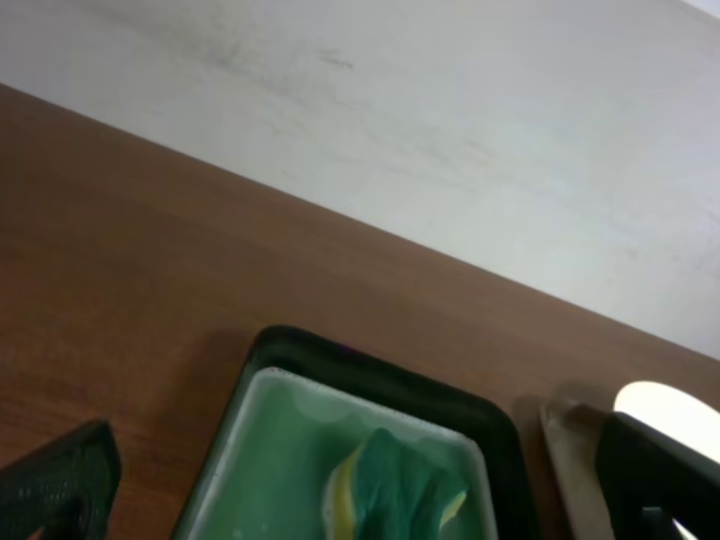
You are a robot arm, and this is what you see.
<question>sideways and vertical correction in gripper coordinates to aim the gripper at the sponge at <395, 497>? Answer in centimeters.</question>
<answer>1.8 to the right, then 15.2 down</answer>
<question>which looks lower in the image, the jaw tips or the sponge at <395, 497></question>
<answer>the sponge at <395, 497></answer>
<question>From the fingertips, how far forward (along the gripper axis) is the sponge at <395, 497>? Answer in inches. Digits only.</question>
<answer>4.4</answer>
